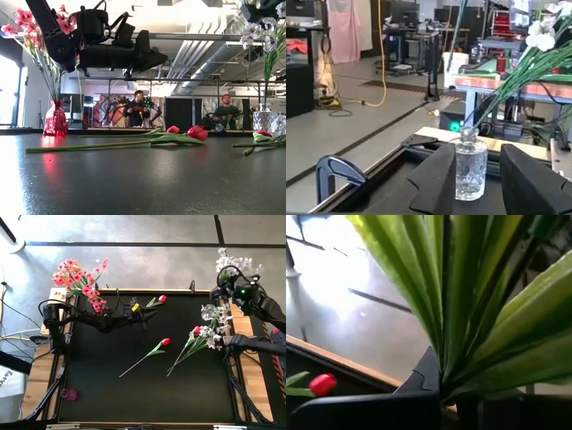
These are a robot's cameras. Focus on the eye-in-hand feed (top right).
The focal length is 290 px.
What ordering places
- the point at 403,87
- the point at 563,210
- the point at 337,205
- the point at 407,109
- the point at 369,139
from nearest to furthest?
1. the point at 563,210
2. the point at 337,205
3. the point at 369,139
4. the point at 407,109
5. the point at 403,87

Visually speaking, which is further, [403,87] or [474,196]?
[403,87]

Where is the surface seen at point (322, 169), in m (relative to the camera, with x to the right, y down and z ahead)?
(-0.173, 0.102, 0.483)

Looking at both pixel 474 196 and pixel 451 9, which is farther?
pixel 451 9

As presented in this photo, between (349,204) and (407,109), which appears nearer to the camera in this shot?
(349,204)

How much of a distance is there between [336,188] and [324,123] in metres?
2.883

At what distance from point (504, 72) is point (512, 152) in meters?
1.648

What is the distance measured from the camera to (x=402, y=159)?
0.558 meters

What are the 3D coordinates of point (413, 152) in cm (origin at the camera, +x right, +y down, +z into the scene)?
(-2.8, 8.9, 56.8)

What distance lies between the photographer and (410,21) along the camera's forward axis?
199.57 inches

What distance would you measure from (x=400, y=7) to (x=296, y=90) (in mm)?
2510

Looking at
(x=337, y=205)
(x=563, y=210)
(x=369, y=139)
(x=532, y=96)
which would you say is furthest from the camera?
(x=369, y=139)

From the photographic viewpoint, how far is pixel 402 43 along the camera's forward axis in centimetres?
526.5

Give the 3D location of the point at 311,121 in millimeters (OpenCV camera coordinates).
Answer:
(-1287, 151, 3280)

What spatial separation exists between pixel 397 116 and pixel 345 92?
4.415 feet

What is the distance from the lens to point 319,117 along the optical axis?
3.382 metres

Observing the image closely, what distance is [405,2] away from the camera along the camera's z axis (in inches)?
199.03

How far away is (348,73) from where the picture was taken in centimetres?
539.0

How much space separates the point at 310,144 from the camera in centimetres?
266.8

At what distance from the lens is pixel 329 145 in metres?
2.648

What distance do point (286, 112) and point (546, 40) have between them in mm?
3457

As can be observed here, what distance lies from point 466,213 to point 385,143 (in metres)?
2.360

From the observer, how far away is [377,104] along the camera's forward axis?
392.7 centimetres
